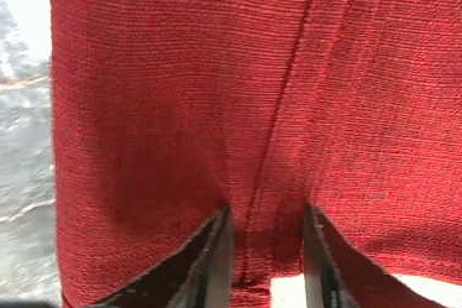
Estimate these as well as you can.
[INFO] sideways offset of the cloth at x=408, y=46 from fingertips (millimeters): 39 to the right
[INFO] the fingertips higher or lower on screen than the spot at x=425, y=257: higher
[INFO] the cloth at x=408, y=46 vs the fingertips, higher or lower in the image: higher
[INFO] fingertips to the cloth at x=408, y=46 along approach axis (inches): 1
